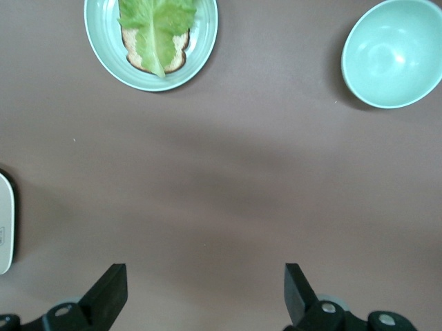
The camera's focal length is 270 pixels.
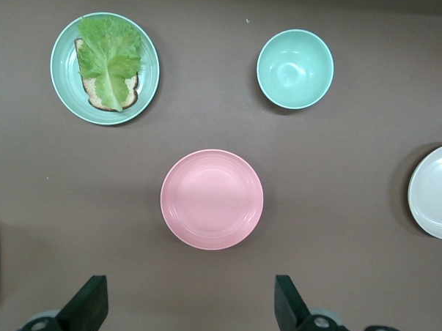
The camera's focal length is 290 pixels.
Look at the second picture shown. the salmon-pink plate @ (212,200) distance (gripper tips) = 15.9 inches.
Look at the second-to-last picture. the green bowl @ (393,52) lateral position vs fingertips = 10.0 inches to the right.
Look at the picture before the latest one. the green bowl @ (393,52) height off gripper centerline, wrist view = 8.2 inches up.
